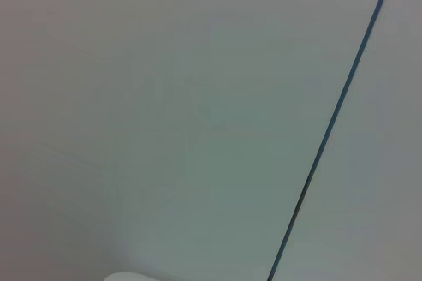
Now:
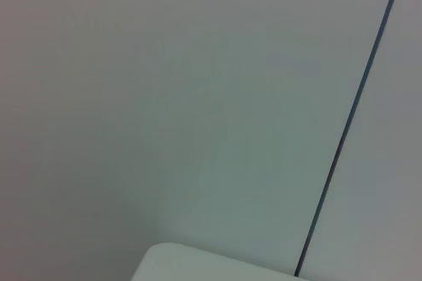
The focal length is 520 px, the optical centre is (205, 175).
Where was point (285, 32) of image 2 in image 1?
[256, 66]
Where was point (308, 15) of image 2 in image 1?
[279, 52]
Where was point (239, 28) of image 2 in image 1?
[210, 60]
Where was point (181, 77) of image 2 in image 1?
[149, 104]
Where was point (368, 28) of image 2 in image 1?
[338, 68]
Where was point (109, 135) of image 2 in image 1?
[71, 159]
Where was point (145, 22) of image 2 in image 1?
[115, 47]
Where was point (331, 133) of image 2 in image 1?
[298, 170]
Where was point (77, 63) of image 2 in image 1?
[43, 84]
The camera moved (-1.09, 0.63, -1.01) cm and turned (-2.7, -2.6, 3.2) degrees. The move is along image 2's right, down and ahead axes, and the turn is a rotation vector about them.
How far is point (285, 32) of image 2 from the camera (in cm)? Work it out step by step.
Match in image 1: (256, 66)
Lens distortion: small
Without the rotation = (256, 66) rotated by (2.7, 2.6, -3.2) degrees = (274, 36)
Shift in x = 274 - 285 = -11 px
Pixels from centre = 274 - 205 = 69 px
Depth = (focal length * move right - pixels from centre * move ahead) / shift = (520 * (-1.09) - 69 * (-1.01)) / (-11) = (-566.8 - (-69.69)) / (-11) = -497.11 / (-11) = 45.2 cm
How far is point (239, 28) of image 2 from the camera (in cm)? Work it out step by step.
Match in image 1: (210, 60)
Lens distortion: small
Without the rotation = (210, 60) rotated by (2.7, 2.6, -3.2) degrees = (227, 33)
Shift in x = 227 - 239 = -12 px
Pixels from centre = 227 - 205 = 22 px
Depth = (focal length * move right - pixels from centre * move ahead) / shift = (520 * (-1.09) - 22 * (-1.01)) / (-12) = (-566.8 - (-22.22)) / (-12) = -544.58 / (-12) = 45.4 cm
